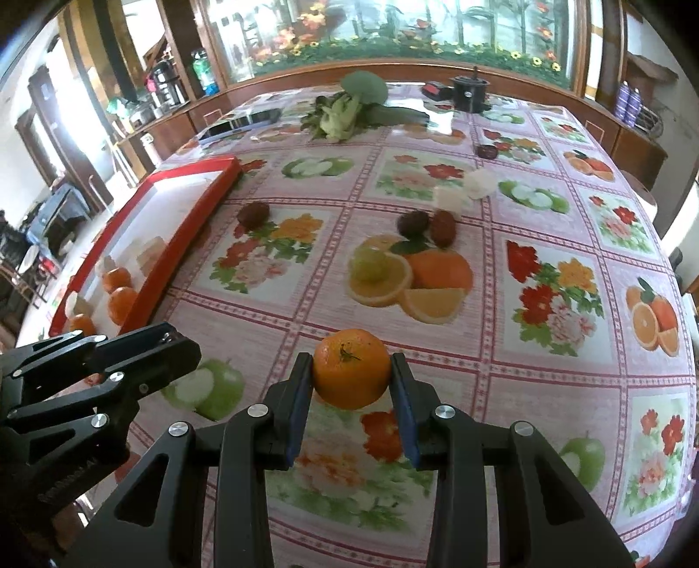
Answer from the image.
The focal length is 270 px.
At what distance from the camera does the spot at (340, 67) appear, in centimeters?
About 88.8 centimeters.
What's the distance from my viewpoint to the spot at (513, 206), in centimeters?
About 20.9 centimeters.
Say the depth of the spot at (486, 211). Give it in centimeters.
About 20.9 centimeters.
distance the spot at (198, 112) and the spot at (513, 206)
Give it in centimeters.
About 158.4 centimeters.
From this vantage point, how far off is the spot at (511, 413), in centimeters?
About 12.2 centimeters.
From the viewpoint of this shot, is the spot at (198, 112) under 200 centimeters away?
Yes.
